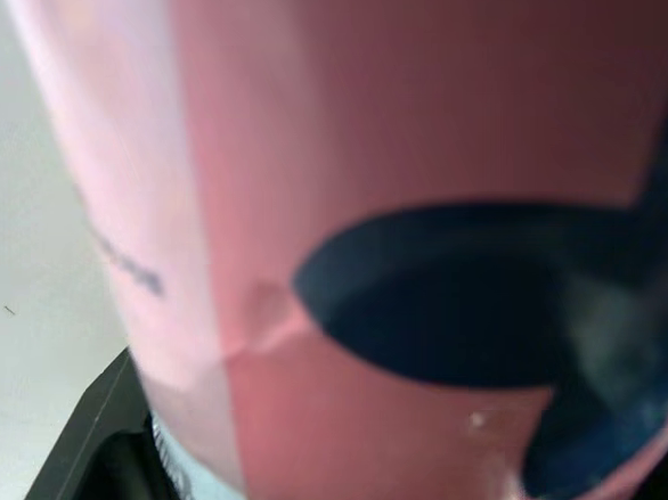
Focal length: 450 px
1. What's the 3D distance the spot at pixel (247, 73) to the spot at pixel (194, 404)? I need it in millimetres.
48 mm
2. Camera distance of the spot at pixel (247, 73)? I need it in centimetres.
6.1 cm
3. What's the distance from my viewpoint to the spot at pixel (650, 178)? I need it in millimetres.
67 mm
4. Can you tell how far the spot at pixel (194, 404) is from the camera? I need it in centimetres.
6.5 cm
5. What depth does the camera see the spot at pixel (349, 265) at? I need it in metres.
0.062 m
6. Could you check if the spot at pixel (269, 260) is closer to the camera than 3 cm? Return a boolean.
false
